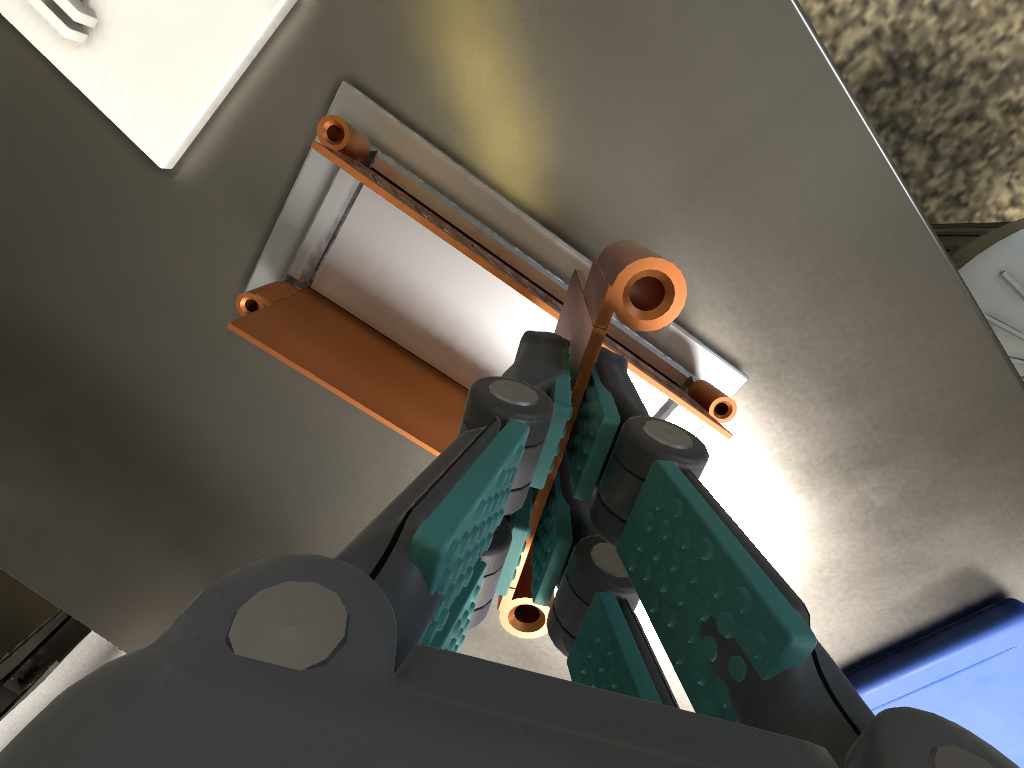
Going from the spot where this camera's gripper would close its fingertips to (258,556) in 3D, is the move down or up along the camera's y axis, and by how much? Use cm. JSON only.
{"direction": "down", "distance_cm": 12.3}

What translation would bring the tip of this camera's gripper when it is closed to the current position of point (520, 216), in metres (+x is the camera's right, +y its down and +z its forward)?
(-0.005, -0.112, 0.147)

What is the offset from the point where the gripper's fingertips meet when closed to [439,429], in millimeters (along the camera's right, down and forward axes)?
(-48, 7, 124)

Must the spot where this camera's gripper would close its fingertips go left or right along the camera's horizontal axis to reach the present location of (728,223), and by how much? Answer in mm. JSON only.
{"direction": "right", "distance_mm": 115}

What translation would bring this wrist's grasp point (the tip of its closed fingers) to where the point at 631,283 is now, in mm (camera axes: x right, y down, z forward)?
(14, -37, -30)

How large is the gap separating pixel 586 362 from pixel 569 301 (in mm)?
64

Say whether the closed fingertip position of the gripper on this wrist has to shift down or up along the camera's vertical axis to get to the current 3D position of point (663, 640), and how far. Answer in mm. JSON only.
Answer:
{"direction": "down", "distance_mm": 21}

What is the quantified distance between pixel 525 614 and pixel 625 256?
0.101 metres

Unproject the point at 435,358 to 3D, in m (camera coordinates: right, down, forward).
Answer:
(-0.047, -0.016, 0.296)

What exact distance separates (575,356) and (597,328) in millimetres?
15

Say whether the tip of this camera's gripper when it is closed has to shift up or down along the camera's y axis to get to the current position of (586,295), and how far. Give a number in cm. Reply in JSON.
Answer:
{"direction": "up", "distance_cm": 3.9}

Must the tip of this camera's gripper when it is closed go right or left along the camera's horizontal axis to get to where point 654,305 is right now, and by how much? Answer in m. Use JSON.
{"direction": "right", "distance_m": 0.020}

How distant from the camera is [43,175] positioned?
0.292m

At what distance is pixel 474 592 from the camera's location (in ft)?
0.280

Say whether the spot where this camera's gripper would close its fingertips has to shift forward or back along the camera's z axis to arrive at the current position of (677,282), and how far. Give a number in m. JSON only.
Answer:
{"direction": "back", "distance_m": 0.032}

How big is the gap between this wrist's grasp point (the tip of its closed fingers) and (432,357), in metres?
0.181

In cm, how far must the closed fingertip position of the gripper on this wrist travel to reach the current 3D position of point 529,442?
4.6

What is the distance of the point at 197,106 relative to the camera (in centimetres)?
26.4

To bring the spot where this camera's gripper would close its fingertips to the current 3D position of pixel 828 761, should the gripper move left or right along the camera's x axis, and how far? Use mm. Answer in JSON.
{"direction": "right", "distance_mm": 17}

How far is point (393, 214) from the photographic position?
0.877ft
